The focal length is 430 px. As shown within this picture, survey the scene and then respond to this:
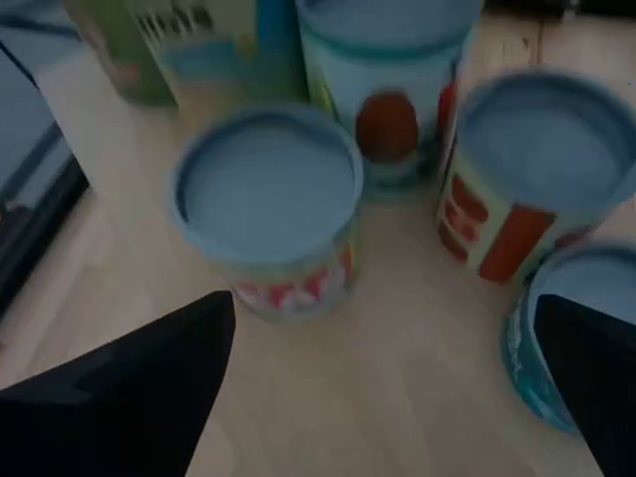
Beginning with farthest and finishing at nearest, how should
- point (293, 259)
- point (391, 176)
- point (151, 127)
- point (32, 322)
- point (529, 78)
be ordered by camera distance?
point (32, 322)
point (151, 127)
point (391, 176)
point (529, 78)
point (293, 259)

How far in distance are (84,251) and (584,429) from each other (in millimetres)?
384

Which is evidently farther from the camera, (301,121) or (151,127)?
(151,127)

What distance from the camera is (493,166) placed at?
0.13 meters

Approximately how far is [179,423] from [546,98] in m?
0.15

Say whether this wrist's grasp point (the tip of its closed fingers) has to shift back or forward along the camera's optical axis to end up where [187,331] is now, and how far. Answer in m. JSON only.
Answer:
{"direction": "back", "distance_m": 0.025}

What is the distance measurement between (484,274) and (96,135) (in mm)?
208

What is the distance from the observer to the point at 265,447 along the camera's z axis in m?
0.15

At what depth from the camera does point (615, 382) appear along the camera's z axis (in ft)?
0.25

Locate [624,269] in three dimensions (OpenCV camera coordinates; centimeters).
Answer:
(10.7, 1.1, 14.0)

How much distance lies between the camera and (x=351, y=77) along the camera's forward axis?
0.14 m

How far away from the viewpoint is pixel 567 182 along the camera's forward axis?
0.13 metres

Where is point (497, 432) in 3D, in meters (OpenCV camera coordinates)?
(0.063, 0.068, 0.144)

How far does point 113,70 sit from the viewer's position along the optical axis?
22.9cm

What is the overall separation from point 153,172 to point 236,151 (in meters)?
0.09

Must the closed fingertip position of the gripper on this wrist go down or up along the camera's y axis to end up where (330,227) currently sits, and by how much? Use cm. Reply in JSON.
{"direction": "up", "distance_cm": 2.4}

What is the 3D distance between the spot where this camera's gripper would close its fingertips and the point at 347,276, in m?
0.05

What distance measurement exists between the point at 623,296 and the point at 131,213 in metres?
0.21

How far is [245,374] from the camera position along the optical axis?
161mm

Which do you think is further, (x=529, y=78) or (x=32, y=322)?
(x=32, y=322)

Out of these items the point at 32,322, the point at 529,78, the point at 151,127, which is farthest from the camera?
the point at 32,322

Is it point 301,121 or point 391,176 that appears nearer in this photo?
point 301,121

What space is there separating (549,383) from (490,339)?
0.03 metres

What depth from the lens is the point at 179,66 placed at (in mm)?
170

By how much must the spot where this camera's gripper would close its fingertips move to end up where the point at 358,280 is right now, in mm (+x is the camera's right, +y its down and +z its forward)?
(-3, -3, 69)

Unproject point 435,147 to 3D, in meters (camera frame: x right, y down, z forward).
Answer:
(0.048, -0.037, 0.173)

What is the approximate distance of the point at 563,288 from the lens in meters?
0.14
